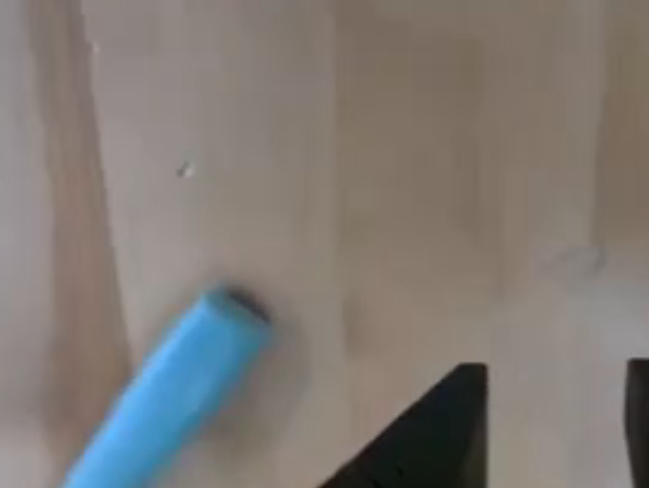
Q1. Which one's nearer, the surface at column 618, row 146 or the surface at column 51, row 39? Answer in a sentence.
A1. Of the surface at column 618, row 146 and the surface at column 51, row 39, the one in front from the camera's view is the surface at column 618, row 146.

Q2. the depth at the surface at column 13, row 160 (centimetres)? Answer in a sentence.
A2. Along the camera's viewing axis, the surface at column 13, row 160 is 15.1 cm out.

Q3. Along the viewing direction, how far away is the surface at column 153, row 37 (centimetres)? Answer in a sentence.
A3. The surface at column 153, row 37 has a depth from the camera of 13.5 cm.

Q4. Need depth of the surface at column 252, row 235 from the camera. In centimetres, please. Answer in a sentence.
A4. The depth of the surface at column 252, row 235 is 14.1 cm.

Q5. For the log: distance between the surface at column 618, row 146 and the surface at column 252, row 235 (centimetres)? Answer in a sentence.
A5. As the crow flies, the surface at column 618, row 146 to the surface at column 252, row 235 is 6.4 cm.

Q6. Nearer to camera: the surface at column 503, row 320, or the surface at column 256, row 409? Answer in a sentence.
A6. Measured from the camera, the closer of the surface at column 503, row 320 and the surface at column 256, row 409 is the surface at column 503, row 320.

